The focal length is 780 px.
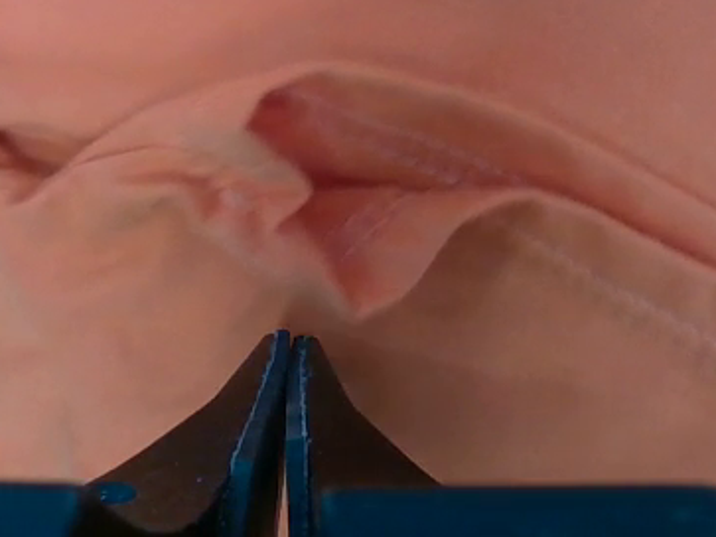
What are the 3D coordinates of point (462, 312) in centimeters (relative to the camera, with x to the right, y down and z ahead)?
(1.9, 0.8, 14.1)

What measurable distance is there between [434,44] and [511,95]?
0.049ft

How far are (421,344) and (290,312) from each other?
0.03m

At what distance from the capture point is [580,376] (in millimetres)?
140

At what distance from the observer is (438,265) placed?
13.9 centimetres

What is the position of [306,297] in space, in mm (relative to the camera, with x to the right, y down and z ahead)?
(-10, 5, 144)

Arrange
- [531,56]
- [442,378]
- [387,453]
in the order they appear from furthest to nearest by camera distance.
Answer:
1. [442,378]
2. [531,56]
3. [387,453]

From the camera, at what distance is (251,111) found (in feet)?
0.43

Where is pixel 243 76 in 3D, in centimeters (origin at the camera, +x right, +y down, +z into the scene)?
(-2.0, -3.4, 13.6)

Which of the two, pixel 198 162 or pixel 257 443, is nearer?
pixel 257 443

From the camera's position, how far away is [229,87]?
133 millimetres

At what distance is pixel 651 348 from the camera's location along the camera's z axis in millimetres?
134

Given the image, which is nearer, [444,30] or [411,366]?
[444,30]

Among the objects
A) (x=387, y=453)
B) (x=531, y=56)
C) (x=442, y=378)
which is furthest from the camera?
(x=442, y=378)

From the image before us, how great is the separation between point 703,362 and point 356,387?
0.200 feet

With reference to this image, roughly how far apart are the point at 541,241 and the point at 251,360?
5.3 centimetres

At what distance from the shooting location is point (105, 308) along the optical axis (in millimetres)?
159

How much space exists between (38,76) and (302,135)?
2.22 inches

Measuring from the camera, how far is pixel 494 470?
5.95 inches

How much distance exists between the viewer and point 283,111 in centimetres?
13.3

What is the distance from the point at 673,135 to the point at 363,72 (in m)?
0.05

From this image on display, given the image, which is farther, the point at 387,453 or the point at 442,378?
the point at 442,378

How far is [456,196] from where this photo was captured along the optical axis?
0.13 m
